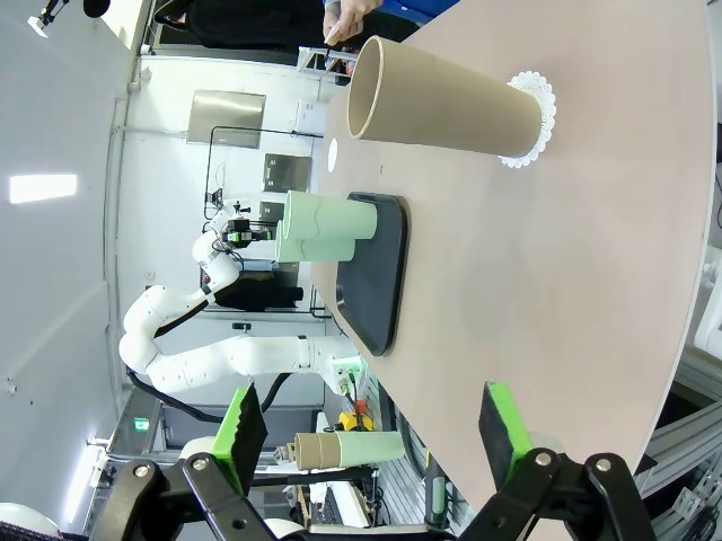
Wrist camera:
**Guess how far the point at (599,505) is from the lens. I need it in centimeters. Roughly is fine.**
8

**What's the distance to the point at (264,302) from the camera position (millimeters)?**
4511

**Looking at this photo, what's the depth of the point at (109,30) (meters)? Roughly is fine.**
2.65

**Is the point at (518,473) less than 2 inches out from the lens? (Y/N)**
N

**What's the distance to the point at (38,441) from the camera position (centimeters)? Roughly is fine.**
213

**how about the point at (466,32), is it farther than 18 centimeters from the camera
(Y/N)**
Y

